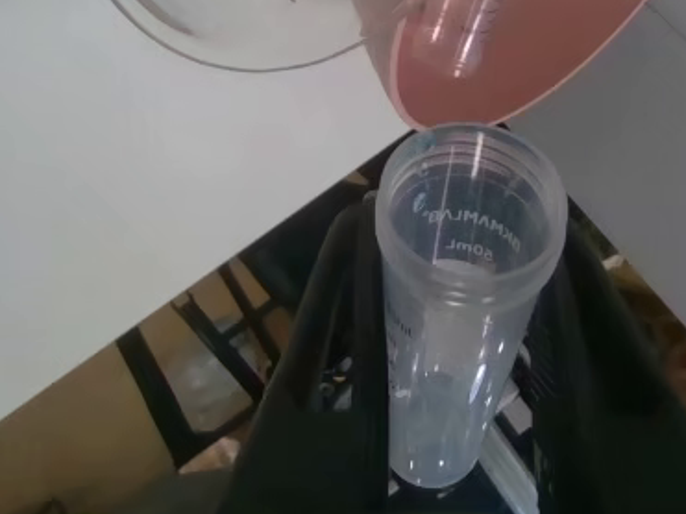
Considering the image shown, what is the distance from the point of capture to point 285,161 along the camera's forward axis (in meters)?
0.348

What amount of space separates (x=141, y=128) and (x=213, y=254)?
13.6 cm

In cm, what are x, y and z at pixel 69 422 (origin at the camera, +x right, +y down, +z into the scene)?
(-75.1, 45.8, 174.3)

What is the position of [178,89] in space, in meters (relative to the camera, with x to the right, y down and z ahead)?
(-0.068, -0.070, 0.259)

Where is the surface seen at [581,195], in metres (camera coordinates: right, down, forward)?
(0.293, -0.076, 0.709)

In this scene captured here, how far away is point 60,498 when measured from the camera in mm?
1968

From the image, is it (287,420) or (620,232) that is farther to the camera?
(620,232)

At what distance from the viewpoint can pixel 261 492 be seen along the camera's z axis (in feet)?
0.233

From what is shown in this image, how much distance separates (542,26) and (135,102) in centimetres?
18.5

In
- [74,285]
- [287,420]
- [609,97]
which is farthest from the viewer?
[609,97]

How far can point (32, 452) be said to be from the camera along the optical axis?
1764mm

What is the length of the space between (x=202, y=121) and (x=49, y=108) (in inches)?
2.67

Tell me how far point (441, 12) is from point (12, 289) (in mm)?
244

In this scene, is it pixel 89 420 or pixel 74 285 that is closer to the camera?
pixel 74 285

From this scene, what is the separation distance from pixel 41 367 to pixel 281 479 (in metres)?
0.364

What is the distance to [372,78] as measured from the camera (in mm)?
328

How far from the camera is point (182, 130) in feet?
0.921

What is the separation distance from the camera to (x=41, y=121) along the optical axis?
23.6 cm

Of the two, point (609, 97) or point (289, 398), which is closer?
point (289, 398)

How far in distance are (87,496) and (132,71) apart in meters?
2.114

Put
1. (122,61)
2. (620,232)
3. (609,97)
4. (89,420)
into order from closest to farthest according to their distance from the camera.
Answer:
(122,61)
(609,97)
(620,232)
(89,420)

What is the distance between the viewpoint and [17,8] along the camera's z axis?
0.195 m

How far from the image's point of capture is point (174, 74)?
0.823ft
